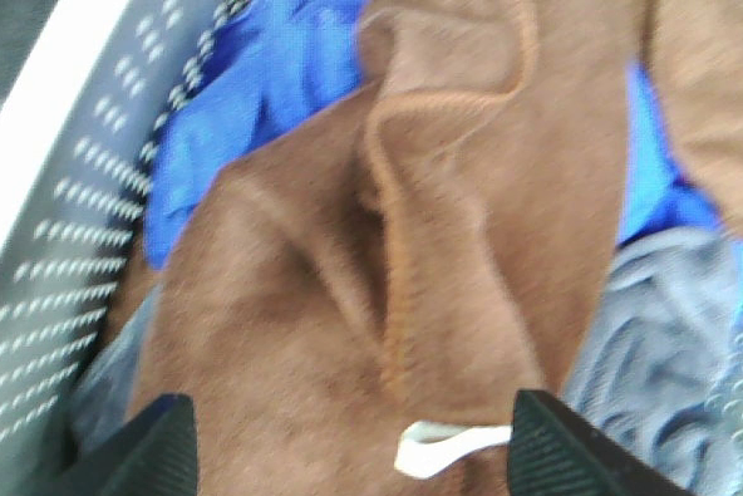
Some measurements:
> how far r the fingers from the blue cloth @ (283, 63)
No need to be exact. Write numbers in words.
Thirteen centimetres.
> how far r the fingers from the small white tag @ (431, 446)
No need to be exact. Write numbers in words.
Five centimetres.
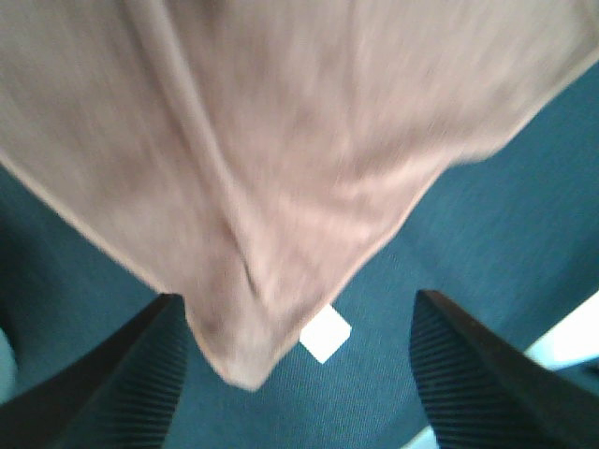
> how far r the fingers from the small white tag @ (328, 331)
No need to be exact. Write numbers in words.
Twenty centimetres.
